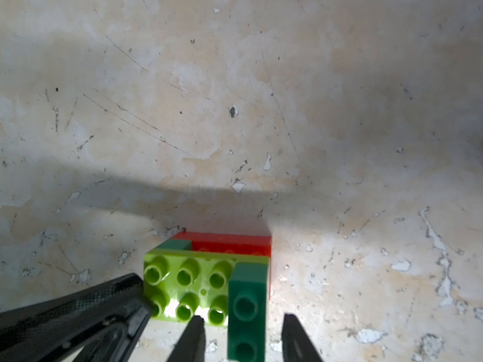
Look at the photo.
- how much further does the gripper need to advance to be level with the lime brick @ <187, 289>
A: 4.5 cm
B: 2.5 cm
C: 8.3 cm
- B
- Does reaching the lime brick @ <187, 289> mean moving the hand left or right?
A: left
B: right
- A
